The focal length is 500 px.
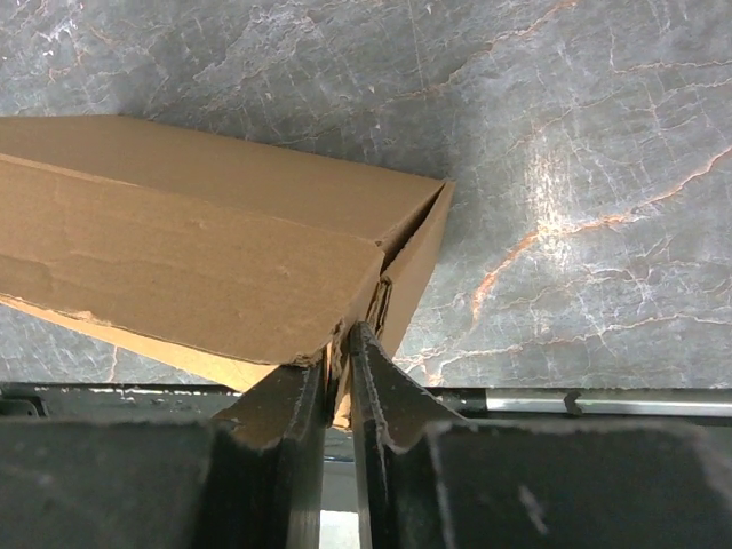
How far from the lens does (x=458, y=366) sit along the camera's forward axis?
0.366m

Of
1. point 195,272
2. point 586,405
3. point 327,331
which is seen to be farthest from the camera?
point 586,405

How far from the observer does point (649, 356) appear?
333mm

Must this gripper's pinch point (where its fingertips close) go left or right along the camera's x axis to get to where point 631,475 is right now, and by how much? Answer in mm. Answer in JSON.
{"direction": "right", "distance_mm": 26}

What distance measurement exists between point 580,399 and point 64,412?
47.4 cm

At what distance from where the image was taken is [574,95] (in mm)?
299

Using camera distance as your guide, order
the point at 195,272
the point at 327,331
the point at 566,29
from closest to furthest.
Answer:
the point at 327,331 → the point at 195,272 → the point at 566,29

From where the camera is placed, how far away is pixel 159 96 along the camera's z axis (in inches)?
14.16

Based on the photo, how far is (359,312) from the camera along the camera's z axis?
149 millimetres

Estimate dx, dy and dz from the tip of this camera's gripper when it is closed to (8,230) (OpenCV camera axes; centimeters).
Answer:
(-11.2, -3.2, 1.1)

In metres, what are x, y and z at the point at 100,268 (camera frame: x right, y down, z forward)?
(-0.084, -0.002, 0.151)

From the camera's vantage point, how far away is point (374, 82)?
32.2 centimetres

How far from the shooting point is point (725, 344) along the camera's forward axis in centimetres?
32.0

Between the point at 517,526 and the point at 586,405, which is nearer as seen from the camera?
the point at 517,526

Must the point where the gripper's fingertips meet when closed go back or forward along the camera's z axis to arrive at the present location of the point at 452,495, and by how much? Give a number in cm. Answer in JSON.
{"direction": "back", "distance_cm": 11.3}

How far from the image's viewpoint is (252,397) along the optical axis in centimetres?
8.8

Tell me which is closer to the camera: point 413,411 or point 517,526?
point 517,526

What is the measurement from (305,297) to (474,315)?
0.232 meters

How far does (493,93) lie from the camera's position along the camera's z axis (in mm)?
308

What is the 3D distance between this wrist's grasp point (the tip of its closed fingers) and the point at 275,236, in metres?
0.039

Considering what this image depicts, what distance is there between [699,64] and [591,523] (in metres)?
0.330

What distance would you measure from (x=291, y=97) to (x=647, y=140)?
0.738ft

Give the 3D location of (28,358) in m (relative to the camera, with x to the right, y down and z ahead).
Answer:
(-0.336, 0.084, 0.472)

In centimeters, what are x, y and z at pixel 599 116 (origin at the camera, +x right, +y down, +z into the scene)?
(13.8, -9.4, 29.9)

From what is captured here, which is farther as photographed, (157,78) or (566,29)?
(157,78)

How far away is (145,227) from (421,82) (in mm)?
215

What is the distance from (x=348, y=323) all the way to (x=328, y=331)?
1.1 centimetres
